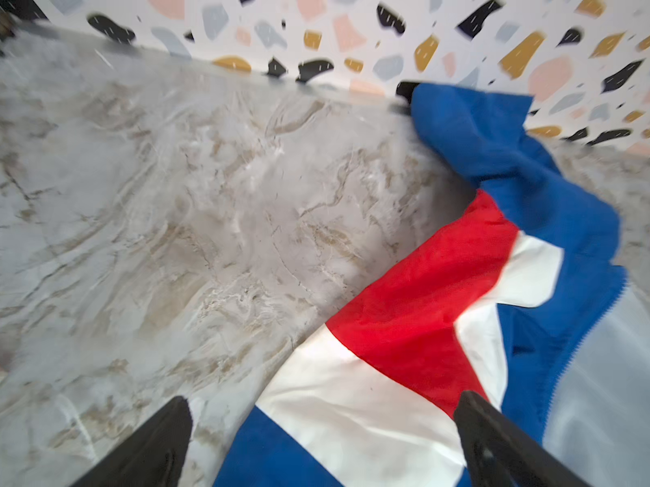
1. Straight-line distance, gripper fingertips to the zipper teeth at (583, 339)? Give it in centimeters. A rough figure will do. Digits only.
29
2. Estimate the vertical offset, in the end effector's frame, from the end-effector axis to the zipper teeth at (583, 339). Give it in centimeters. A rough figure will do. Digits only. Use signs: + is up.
-9
